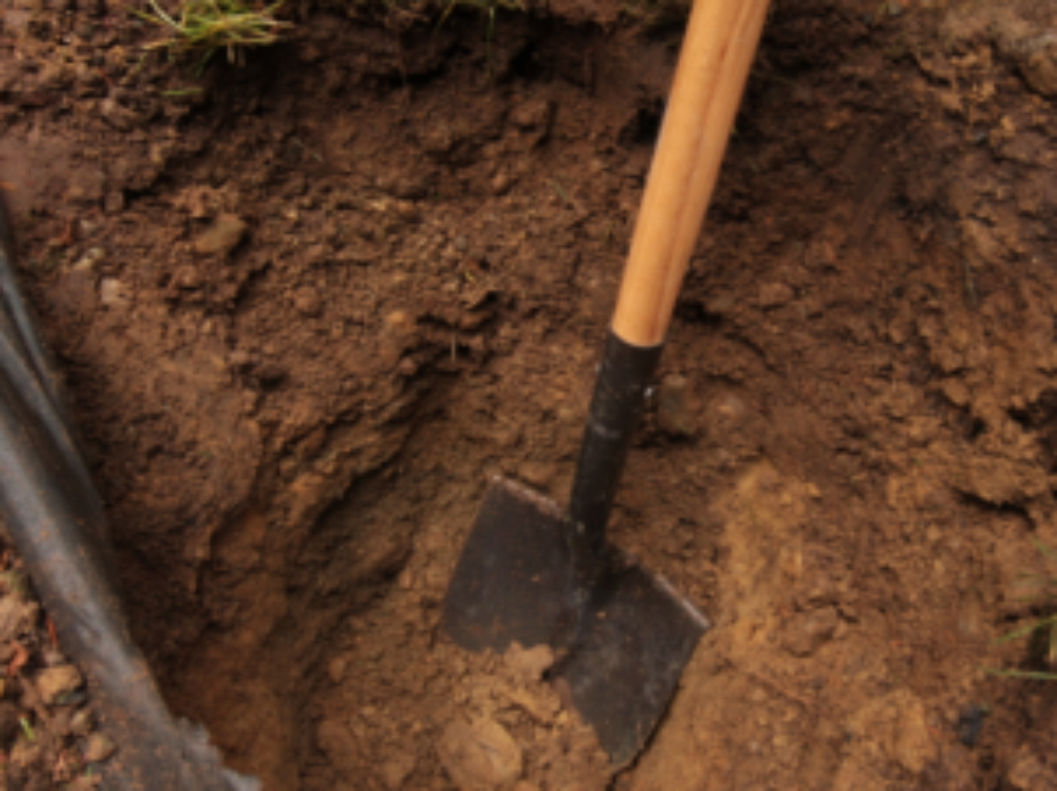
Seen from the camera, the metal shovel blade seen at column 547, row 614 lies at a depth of 690 mm.
